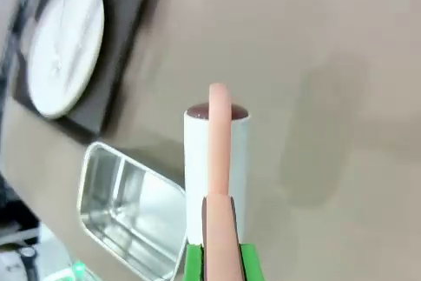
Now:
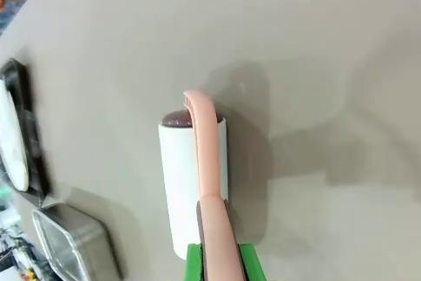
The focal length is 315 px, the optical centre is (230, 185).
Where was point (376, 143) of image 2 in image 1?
out of view
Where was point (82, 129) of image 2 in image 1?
[242, 86]
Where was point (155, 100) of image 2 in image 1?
[392, 109]
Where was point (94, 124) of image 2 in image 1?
[272, 90]
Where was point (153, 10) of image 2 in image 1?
out of view
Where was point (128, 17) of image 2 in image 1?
[391, 26]
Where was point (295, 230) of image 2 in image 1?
out of view
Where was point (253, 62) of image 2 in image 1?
out of view
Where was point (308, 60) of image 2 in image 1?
out of view
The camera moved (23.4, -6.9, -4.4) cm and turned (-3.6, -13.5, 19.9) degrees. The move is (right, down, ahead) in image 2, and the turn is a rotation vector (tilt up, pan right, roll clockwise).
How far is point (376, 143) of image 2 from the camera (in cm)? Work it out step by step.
Same point in image 1: out of view, so can't triangulate
Depth ≈ 16.1 cm
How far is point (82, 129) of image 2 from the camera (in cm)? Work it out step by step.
Same point in image 1: (242, 86)
Lens distortion: too large to triangulate
Depth ≈ 36.2 cm
